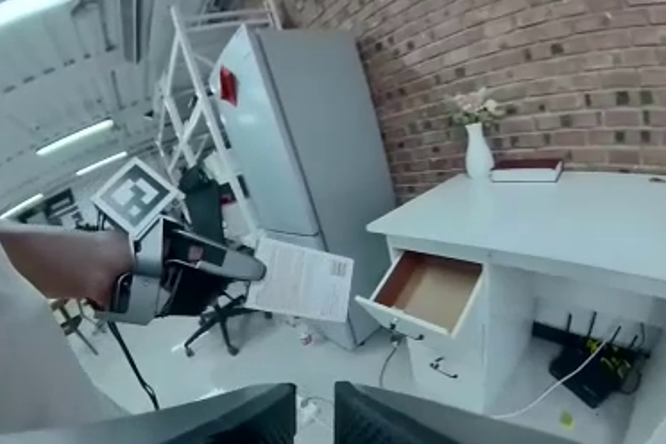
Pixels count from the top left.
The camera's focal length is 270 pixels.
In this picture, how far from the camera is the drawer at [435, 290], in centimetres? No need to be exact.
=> 86 centimetres.
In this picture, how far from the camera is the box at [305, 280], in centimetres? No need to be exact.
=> 33 centimetres.
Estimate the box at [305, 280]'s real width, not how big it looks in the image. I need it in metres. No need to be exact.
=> The box at [305, 280]: about 0.11 metres.
